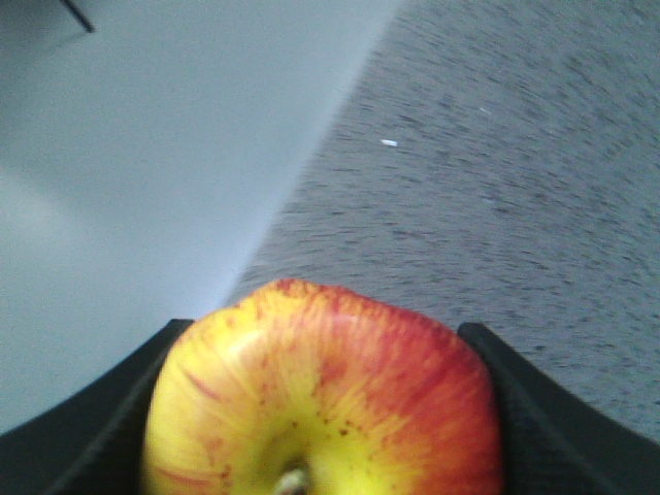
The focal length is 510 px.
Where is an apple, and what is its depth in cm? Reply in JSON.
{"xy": [305, 389], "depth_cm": 8.7}
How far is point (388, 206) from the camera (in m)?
0.28
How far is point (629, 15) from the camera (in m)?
0.31
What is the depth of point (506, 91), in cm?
29.9
